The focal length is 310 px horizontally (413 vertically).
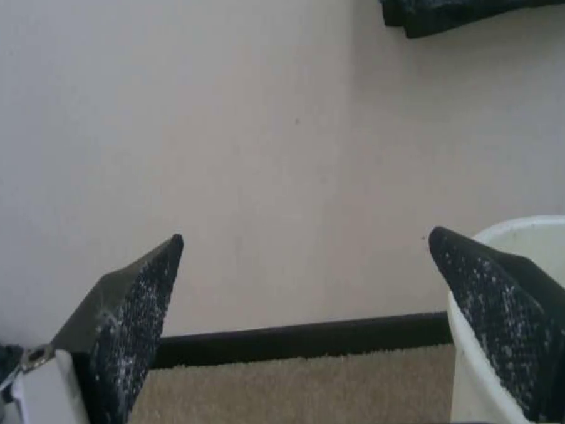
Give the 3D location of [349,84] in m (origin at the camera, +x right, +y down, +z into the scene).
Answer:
(0.090, -0.128, 0.407)

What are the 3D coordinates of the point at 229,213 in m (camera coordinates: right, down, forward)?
(-0.082, 0.002, 0.482)

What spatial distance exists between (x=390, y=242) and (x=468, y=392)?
1.027 ft

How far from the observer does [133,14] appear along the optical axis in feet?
1.237

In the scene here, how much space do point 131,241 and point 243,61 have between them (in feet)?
0.960

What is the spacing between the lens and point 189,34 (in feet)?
1.265

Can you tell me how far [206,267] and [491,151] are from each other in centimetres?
46.0

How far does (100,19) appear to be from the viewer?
14.97 inches

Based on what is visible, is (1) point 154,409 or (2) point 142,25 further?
(1) point 154,409

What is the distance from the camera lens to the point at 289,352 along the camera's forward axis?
56.3 cm

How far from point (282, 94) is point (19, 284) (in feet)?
1.769

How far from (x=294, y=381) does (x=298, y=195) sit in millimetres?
248

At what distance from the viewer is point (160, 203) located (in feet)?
1.566

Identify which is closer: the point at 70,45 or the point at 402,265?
the point at 70,45

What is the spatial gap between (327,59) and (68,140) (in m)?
0.380

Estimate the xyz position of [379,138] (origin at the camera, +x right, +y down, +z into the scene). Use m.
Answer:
(0.140, -0.079, 0.434)

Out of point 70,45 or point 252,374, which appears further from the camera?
point 252,374

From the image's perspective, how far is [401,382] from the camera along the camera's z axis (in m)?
0.518

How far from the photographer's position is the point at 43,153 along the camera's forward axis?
1.470 feet

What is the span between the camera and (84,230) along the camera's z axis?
498 millimetres

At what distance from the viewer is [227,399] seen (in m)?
0.525
